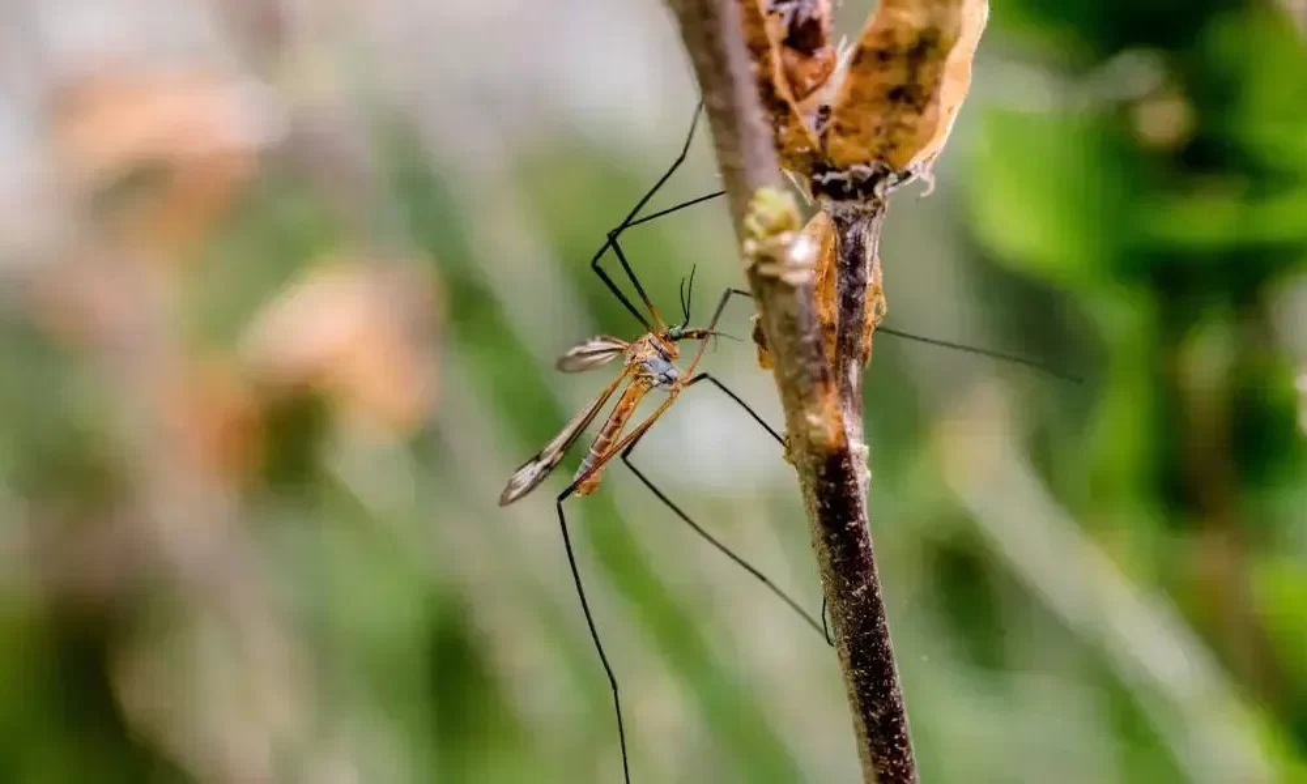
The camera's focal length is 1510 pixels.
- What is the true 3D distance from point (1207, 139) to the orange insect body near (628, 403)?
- 5.2 centimeters
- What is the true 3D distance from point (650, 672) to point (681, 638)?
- 0.6 centimeters
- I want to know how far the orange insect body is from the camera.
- 12.3 centimeters
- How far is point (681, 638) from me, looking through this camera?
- 18.0 centimeters
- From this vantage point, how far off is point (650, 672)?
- 18.2 centimeters
